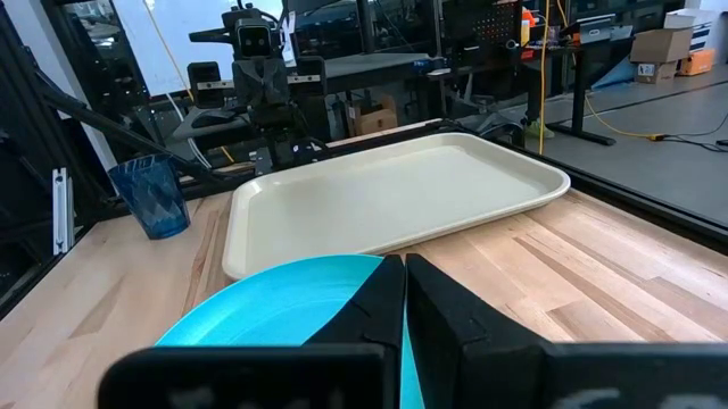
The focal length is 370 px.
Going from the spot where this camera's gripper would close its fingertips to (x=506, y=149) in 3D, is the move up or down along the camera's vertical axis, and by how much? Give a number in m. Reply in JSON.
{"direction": "up", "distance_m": 0.106}

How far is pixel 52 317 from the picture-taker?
41.0cm

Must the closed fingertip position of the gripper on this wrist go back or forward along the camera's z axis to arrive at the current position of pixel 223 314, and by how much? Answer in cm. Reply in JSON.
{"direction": "forward", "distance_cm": 21.9}

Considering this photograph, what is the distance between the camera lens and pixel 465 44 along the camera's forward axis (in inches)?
89.93

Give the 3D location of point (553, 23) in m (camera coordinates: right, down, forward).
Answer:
(1.334, -1.329, 2.685)

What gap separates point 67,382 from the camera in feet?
1.038

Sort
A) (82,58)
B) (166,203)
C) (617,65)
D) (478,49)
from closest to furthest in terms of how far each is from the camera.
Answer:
(166,203) → (478,49) → (82,58) → (617,65)

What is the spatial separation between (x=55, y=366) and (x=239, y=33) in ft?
1.475

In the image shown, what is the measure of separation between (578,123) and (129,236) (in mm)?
3378

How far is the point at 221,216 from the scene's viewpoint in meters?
0.600

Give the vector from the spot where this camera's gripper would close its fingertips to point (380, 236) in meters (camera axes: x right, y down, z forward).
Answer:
(0.001, 0.022, 0.350)

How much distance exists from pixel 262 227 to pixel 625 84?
518.6 centimetres

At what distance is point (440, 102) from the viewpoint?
3397 millimetres

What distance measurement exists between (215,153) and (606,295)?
101.0cm

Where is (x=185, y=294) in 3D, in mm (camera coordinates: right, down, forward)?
(-208, 102, 412)

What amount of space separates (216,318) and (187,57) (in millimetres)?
2941

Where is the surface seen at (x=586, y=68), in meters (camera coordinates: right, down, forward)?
(1.702, -1.074, 2.900)

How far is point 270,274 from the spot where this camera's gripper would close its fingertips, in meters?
0.263

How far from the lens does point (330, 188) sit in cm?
63.2

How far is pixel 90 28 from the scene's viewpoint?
2868 mm

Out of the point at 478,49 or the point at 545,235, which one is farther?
the point at 478,49

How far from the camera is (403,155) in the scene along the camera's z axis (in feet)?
2.354

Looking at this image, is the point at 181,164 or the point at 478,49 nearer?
the point at 181,164

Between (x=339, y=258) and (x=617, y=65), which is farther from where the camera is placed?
(x=617, y=65)

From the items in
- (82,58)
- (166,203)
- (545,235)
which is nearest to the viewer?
(545,235)

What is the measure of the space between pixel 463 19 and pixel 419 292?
249.8cm

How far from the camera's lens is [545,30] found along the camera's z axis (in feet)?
7.839
